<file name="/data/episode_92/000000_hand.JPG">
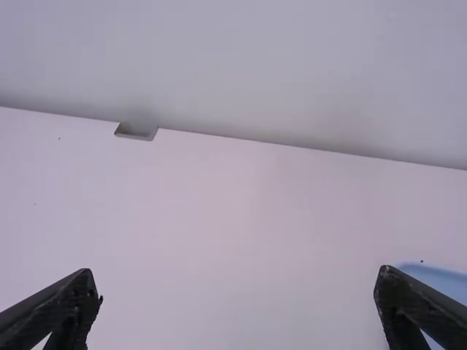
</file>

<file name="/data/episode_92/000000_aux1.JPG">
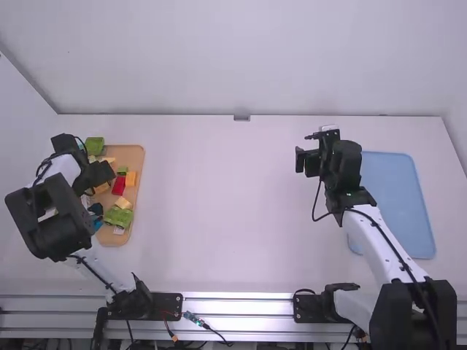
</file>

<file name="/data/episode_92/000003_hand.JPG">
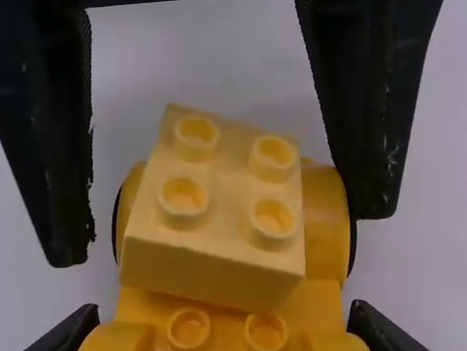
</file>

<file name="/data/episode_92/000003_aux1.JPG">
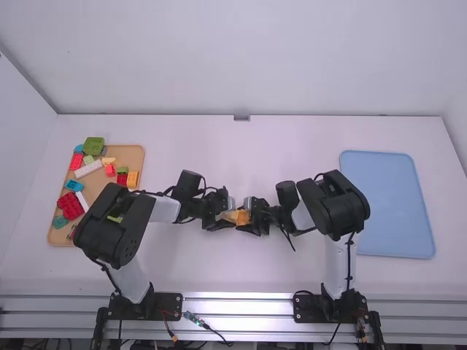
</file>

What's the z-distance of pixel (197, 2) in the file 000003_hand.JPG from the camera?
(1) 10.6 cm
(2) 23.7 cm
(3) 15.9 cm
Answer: 2
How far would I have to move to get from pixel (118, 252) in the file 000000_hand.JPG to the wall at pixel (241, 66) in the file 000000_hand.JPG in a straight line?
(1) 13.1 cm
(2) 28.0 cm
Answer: 2
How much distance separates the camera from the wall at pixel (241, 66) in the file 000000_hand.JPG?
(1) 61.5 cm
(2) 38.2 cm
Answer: 2
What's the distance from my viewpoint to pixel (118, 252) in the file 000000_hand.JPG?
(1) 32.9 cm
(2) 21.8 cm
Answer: 1
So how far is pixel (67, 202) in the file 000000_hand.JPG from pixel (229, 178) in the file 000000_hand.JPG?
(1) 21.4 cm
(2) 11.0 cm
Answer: 1
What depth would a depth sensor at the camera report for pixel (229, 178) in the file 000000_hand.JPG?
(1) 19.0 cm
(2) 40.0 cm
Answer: 2
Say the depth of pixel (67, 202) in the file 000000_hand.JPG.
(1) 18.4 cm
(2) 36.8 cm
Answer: 2
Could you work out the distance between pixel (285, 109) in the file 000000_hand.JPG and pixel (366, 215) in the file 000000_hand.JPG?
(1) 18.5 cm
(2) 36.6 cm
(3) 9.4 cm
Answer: 1
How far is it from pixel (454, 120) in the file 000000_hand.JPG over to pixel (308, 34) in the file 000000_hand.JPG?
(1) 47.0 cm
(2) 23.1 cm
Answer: 2
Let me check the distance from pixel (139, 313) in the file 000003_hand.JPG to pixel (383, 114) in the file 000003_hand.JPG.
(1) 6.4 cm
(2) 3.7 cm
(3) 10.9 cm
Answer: 1
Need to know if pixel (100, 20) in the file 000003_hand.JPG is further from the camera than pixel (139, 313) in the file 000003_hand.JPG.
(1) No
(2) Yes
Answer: 2
